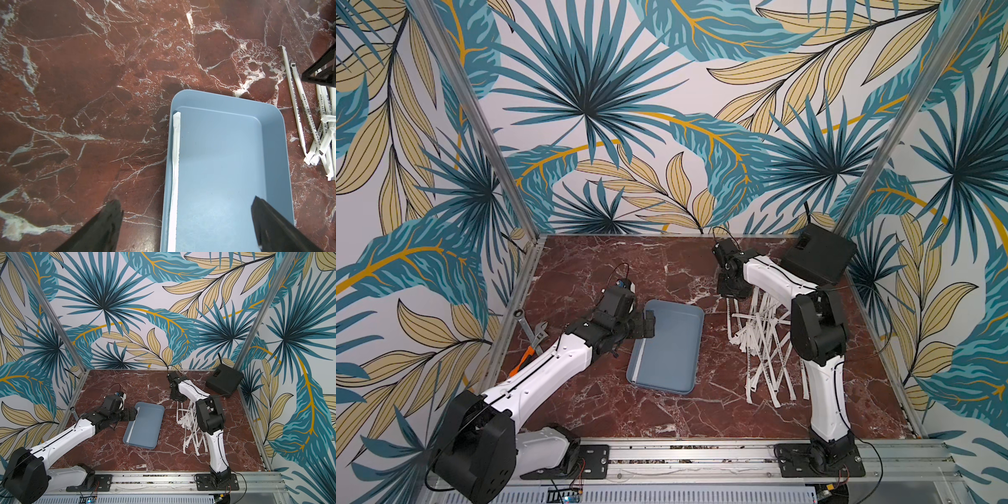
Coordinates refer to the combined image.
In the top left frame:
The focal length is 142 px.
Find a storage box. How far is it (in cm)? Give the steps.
Pixel: (221, 153)
Endpoints: (166, 170), (290, 179)
Span in pixels = sqrt((290 - 166)^2 + (179 - 170)^2) = 124 px
Physical span ≈ 18.6 cm
Distance = focal length * physical span / span in pixels = 142 * 18.6 / 124 = 21.3 cm
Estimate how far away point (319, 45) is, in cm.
36.1
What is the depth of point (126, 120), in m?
0.205
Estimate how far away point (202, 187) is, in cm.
20.9
